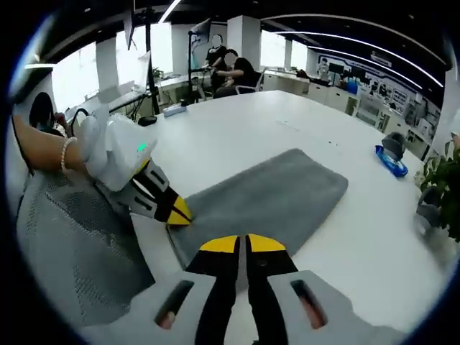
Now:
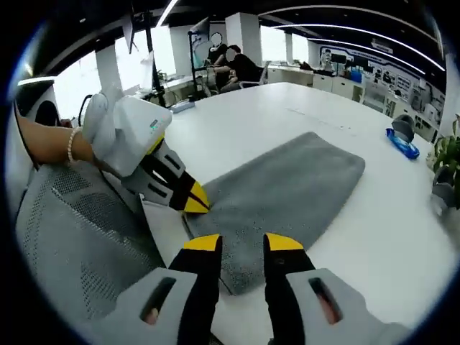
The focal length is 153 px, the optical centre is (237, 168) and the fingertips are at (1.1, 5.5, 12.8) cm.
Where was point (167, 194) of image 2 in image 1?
[152, 207]
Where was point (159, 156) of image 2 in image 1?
[145, 172]
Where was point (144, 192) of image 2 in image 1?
[130, 205]
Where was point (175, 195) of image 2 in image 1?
[159, 208]
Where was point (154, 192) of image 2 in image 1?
[140, 205]
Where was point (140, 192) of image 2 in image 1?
[127, 204]
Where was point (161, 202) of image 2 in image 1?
[146, 214]
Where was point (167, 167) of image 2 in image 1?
[152, 182]
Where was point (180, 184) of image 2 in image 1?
[164, 198]
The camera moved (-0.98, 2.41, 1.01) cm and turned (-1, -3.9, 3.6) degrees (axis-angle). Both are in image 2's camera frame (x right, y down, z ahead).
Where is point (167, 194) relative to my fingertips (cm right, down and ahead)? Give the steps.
In image 1: (152, 207)
Lens distortion: too large to triangulate
Depth by eye ≈ 17.2 cm
Right of the camera ≈ -8.7 cm
Down from the camera ≈ 3.3 cm
Offset = (right, down, depth) - fingertips = (-8.7, 3.3, 17.2) - (1.1, 5.5, 12.8) = (-9.8, -2.2, 4.4) cm
Would closing now pinch that exact spot? no
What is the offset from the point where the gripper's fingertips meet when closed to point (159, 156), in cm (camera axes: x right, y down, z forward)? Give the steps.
In image 1: (145, 172)
Lens distortion: too large to triangulate
Depth by eye ≈ 17.5 cm
Right of the camera ≈ -10.0 cm
Down from the camera ≈ -1.5 cm
Offset = (right, down, depth) - fingertips = (-10.0, -1.5, 17.5) - (1.1, 5.5, 12.8) = (-11.1, -7.0, 4.7) cm
Would closing now pinch that exact spot? no
